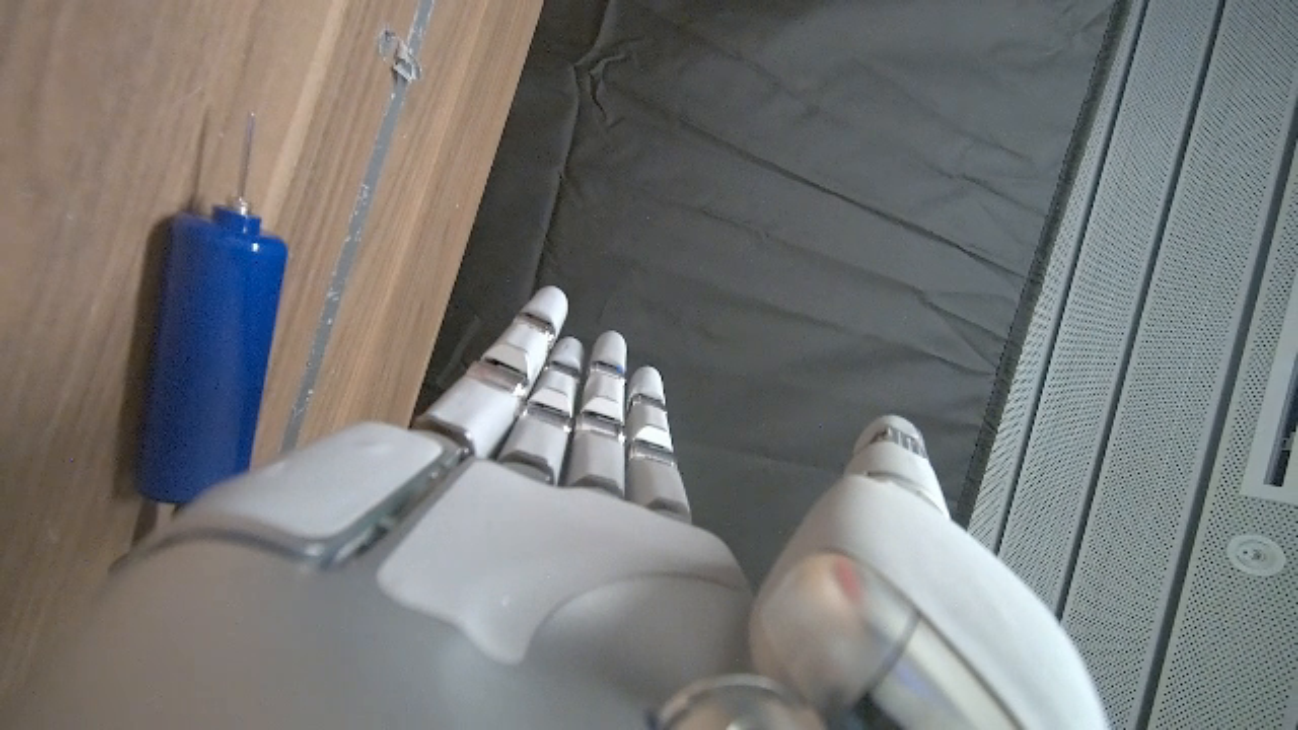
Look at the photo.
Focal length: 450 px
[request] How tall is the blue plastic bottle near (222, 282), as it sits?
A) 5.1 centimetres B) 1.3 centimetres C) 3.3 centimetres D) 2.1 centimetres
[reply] C) 3.3 centimetres
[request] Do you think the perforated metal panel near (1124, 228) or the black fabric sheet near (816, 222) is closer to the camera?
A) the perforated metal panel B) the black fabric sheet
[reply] B) the black fabric sheet
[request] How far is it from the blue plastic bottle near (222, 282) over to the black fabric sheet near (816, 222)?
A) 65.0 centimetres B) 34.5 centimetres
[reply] A) 65.0 centimetres
